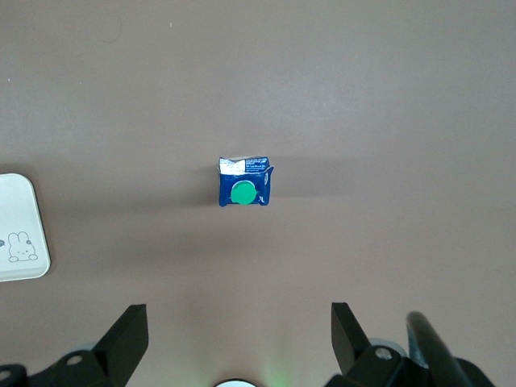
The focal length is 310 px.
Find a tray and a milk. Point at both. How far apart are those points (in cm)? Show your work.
Tray: pixel (16, 234), depth ~ 63.6 cm
Milk: pixel (244, 183), depth ~ 41.7 cm
Gap across the image ~ 49.0 cm
Depth gap = 63.6 - 41.7 = 21.9 cm
Straight-line distance = sqrt(gap across the image**2 + depth gap**2) = sqrt(49.0**2 + 21.9**2) = 53.7 cm
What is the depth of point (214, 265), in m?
0.657
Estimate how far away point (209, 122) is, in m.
0.606
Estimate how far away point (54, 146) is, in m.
0.612
